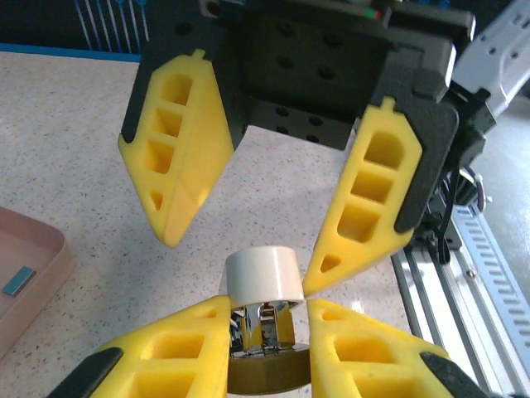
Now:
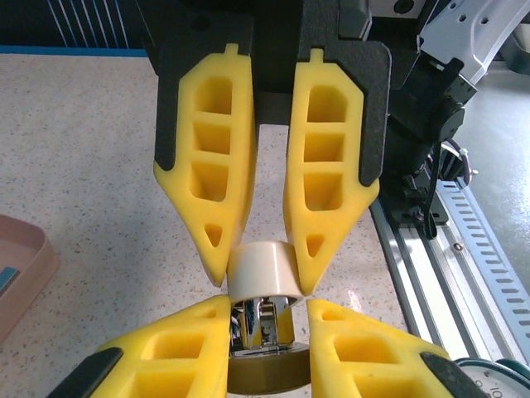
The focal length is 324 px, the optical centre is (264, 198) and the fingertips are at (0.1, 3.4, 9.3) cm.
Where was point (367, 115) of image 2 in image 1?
[419, 170]
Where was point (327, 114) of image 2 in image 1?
[382, 157]
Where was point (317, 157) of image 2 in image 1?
[362, 193]
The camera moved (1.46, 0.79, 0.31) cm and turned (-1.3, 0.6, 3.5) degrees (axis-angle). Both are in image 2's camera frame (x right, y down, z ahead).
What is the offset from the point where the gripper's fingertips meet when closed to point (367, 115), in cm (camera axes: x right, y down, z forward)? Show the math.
Same point in image 1: (419, 170)
Lens distortion: small
Corrected for the turn = (419, 170) rotated by (1.3, -0.6, -3.5) degrees = (413, 153)
Shift in x = 413 - 367 = 46 px
Pixels from centre = 413 - 264 = 149 px
Depth = (focal length * move right - pixels from centre * move ahead) / shift = (324 * 1.46 - 149 * 0.31) / 46 = (473.04 - 46.19) / 46 = 426.85 / 46 = 9.3 cm
Right of the camera = (x - centre x) * depth / focal length = (367 - 264) * 9.3 / 324 = 3.0 cm
Down from the camera = (y - centre y) * depth / focal length = (115 - 198) * 9.3 / 324 = -2.4 cm
From the fingertips = (right, down, depth) - fingertips = (3.0, -2.4, 9.3) - (0.1, 3.4, 9.3) = (2.9, -5.8, 0.0) cm
Between the fingers? no
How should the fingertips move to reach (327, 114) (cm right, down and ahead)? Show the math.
Same point in image 1: (382, 157)
Lens distortion: small
Corrected for the turn = (382, 157) rotated by (1.3, -0.6, -3.5) degrees = (376, 143)
Shift in x = 376 - 327 = 49 px
Pixels from centre = 376 - 264 = 112 px
Depth = (focal length * move right - pixels from centre * move ahead) / shift = (324 * 1.46 - 112 * 0.31) / 49 = (473.04 - 34.72) / 49 = 438.32 / 49 = 8.9 cm
Right of the camera = (x - centre x) * depth / focal length = (327 - 264) * 8.9 / 324 = 1.7 cm
Down from the camera = (y - centre y) * depth / focal length = (114 - 198) * 8.9 / 324 = -2.3 cm
From the fingertips = (right, down, depth) - fingertips = (1.7, -2.3, 8.9) - (0.1, 3.4, 9.3) = (1.6, -5.7, -0.4) cm
Between the fingers? no
